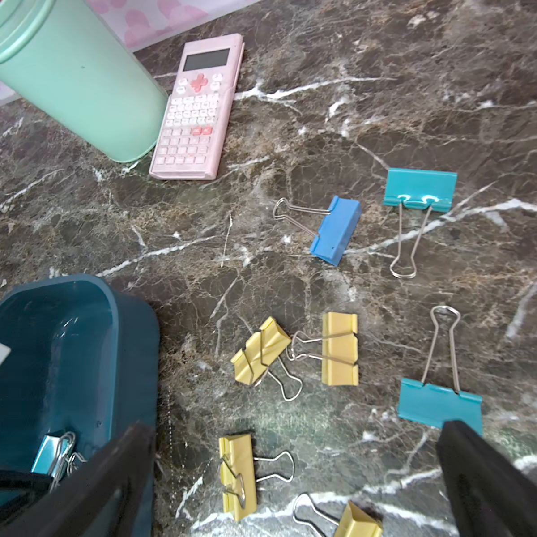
1. Considering only the teal binder clip at <432, 405> and the pink calculator, is the pink calculator in the foreground or the background?
the background
2. If the image were mirrored left-to-right, which side would the blue clip at <334, 233> be on relative to the pink calculator, left or right?
left
3. If a lamp at the camera lit two equally pale objects, which would get less light, the pink calculator or the teal binder clip at <432, 405>?
the pink calculator
4. If the picture were mirrored top-to-bottom, would the teal binder clip at <432, 405> then sit nearer the bottom edge than the pink calculator?
no
5. If you crop this photo from the top edge downward, is the blue clip at <334, 233> the last of the two to be cut away, compared with the yellow binder clip at <238, 479>?
no
6. If you stuck a marker halfway between the pink calculator and the blue clip at <334, 233>, which side of the marker would the pink calculator be on, left or right?
left
